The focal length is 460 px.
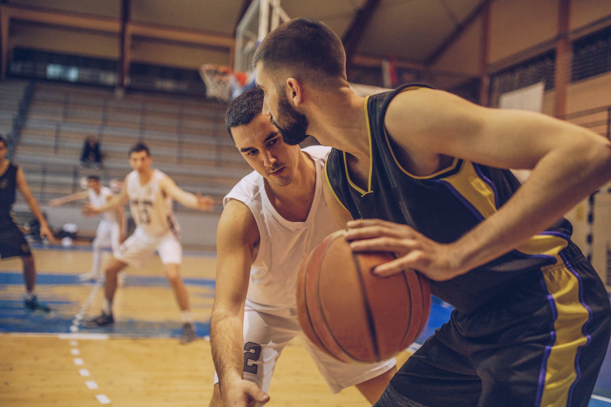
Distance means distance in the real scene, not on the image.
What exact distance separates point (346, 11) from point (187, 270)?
10276 millimetres

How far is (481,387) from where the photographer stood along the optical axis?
1.74m

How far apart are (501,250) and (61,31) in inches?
721

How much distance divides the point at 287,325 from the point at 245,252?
62 centimetres

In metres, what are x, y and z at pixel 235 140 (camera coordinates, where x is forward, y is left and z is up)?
(2.30, 0.35, 0.31)

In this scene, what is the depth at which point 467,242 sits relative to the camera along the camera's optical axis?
46.6 inches

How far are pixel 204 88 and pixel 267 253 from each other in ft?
54.2

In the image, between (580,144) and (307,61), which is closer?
(580,144)

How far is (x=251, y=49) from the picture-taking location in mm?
9906

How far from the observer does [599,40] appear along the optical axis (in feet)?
37.7

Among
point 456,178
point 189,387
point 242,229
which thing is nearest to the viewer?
point 456,178

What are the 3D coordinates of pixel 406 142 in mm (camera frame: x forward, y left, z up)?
(1358, -295, 180)

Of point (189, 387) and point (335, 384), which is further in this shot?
point (189, 387)

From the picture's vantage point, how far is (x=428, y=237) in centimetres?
152

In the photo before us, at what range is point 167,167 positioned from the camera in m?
14.8

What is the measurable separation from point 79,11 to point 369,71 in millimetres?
10456

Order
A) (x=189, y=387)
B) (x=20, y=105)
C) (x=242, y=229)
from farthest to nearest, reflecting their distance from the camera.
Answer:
(x=20, y=105)
(x=189, y=387)
(x=242, y=229)

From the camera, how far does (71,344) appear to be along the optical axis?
15.2 feet

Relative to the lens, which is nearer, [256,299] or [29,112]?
[256,299]

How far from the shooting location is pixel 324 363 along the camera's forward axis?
247 cm

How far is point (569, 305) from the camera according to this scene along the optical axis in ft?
4.57

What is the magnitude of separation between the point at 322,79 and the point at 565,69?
13237 millimetres

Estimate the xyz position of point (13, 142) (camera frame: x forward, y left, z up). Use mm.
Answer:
(13773, 8670, 1802)
